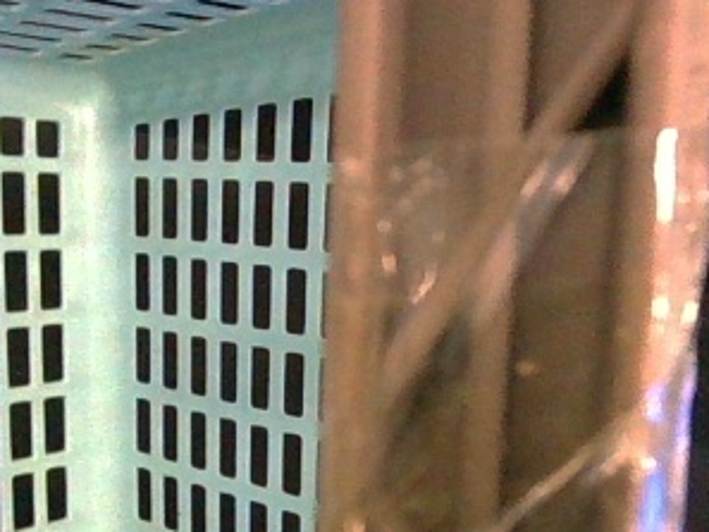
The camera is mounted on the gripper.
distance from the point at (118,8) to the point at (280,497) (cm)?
Somewhere around 15.6 cm.
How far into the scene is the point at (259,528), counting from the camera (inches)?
Estimated at 12.4 in.
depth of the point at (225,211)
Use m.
Estimated at 0.317 m.
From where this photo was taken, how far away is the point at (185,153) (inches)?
Estimated at 12.8 in.
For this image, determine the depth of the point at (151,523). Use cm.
Close to 35.0 cm.
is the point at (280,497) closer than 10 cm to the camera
No.
